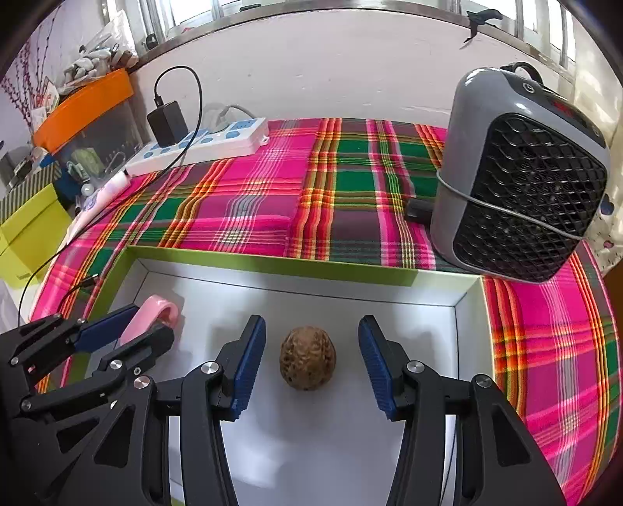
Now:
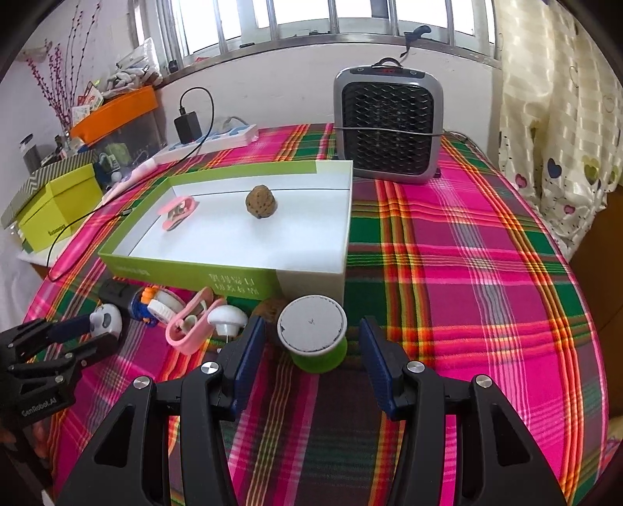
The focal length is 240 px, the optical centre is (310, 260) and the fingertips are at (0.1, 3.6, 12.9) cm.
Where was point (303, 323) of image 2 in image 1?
out of view
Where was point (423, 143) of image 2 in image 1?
[568, 244]
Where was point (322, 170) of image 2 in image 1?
[422, 285]
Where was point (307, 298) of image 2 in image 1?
out of view
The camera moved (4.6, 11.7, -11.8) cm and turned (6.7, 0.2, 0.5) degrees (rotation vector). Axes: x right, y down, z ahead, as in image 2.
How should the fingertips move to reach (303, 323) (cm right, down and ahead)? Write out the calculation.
In image 1: out of view, so can't triangulate
Depth by eye ≈ 11.2 cm
Right of the camera = (x - centre x) * depth / focal length = (303 - 310) * 11.2 / 240 = -0.3 cm
Down from the camera = (y - centre y) * depth / focal length = (323 - 260) * 11.2 / 240 = 2.9 cm
Offset = (right, down, depth) - fingertips = (-0.3, 2.9, 11.2) - (0.1, 3.6, 12.9) = (-0.4, -0.7, -1.7) cm
Between the fingers? maybe
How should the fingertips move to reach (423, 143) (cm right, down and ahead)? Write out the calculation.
In image 1: (568, 244)
Lens distortion: too large to triangulate
Depth by eye ≈ 19.9 cm
Right of the camera ≈ 11.4 cm
Down from the camera ≈ -11.8 cm
Offset = (right, down, depth) - fingertips = (11.4, -11.8, 19.9) - (0.1, 3.6, 12.9) = (11.3, -15.4, 7.0) cm
Between the fingers? no
